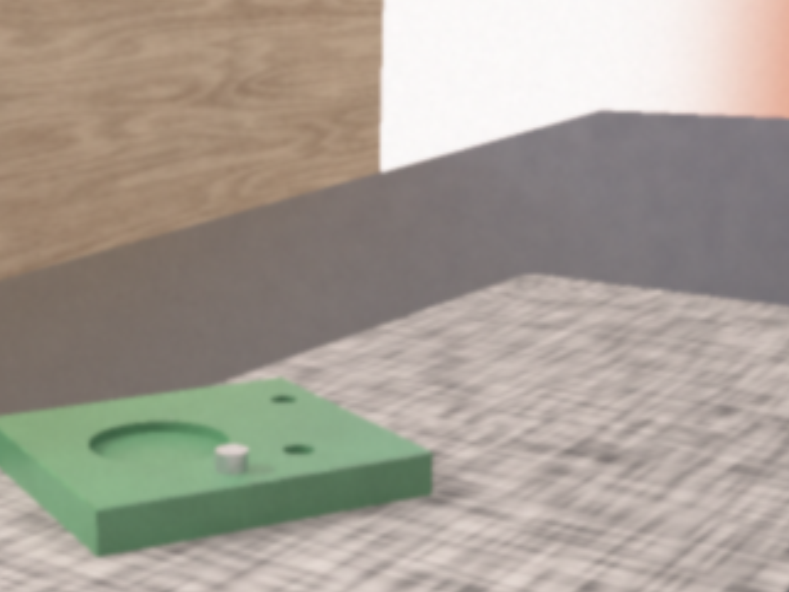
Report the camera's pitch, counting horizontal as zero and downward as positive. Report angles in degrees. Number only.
12
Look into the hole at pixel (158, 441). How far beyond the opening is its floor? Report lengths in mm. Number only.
4
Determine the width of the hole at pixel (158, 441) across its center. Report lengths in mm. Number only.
43
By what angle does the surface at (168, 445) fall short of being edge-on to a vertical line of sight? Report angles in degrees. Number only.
90
